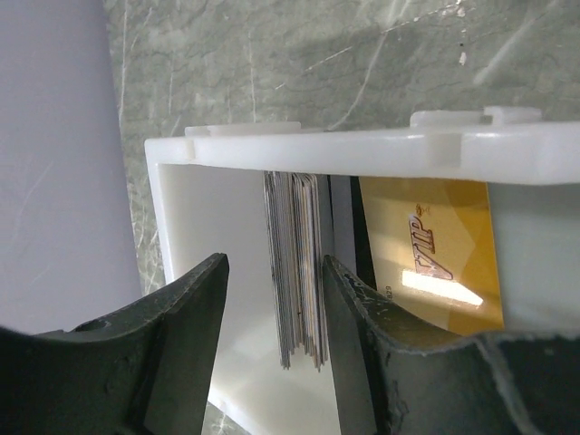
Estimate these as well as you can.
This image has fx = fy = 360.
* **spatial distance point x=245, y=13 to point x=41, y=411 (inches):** 8.3
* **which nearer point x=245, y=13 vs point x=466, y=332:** point x=466, y=332
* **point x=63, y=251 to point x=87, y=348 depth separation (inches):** 11.7
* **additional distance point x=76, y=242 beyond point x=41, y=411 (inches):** 12.2
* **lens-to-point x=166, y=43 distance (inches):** 10.1
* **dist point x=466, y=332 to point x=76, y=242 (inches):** 13.9
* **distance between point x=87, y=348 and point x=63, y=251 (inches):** 14.0
